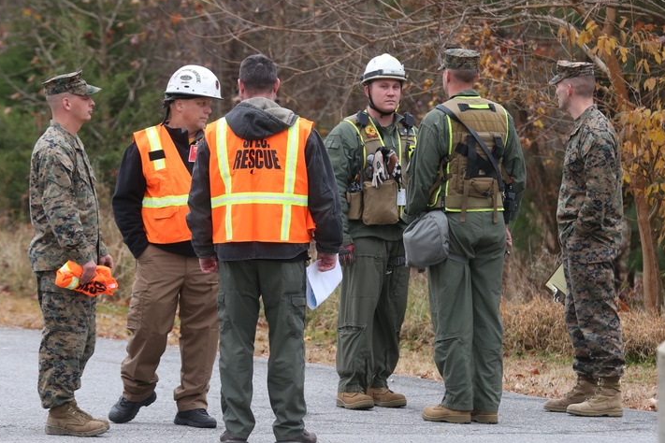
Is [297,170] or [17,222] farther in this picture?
[17,222]

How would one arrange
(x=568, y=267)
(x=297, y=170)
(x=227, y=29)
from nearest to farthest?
(x=297, y=170) < (x=568, y=267) < (x=227, y=29)

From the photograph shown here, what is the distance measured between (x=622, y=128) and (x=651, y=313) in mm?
2194

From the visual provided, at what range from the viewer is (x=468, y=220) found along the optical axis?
631 inches

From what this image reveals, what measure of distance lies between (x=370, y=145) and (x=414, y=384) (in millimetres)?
3072

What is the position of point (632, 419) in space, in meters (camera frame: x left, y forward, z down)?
(-2.03, 16.49, 1.34)

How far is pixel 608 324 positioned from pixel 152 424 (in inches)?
124

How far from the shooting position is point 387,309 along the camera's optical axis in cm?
1769

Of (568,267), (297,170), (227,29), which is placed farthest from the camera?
(227,29)

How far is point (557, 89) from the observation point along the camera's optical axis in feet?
55.9

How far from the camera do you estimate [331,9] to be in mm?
27729

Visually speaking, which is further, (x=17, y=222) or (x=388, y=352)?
(x=17, y=222)

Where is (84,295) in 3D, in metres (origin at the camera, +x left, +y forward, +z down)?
(1.51, 14.85, 0.45)

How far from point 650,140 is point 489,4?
14.6 feet

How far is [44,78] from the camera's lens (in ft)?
130

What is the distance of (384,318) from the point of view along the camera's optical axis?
17.8 metres

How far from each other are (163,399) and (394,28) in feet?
30.8

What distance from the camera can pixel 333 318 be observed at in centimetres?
2693

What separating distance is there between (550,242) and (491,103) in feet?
45.5

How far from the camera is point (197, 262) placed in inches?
623

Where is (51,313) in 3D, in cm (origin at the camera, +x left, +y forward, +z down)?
(169, 1469, 55)

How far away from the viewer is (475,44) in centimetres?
2522

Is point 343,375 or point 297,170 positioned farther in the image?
point 343,375
